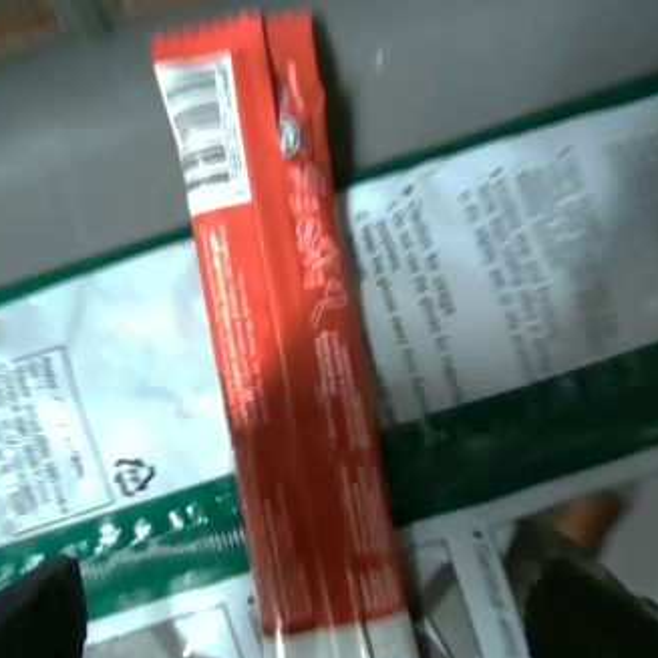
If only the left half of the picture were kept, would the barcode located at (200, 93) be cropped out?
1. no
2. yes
1

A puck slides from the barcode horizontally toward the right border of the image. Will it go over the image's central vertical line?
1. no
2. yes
2

